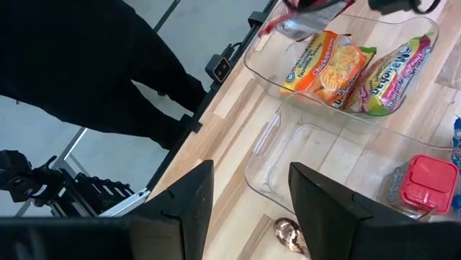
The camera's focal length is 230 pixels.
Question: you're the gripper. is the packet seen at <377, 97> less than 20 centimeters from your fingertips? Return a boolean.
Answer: False

